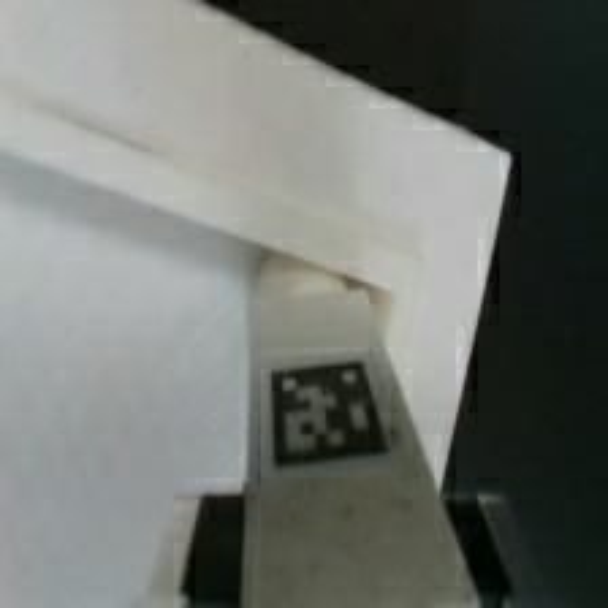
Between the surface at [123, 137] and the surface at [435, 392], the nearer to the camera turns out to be the surface at [123, 137].
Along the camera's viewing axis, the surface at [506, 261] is 16 centimetres out.
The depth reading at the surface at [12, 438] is 14 centimetres.
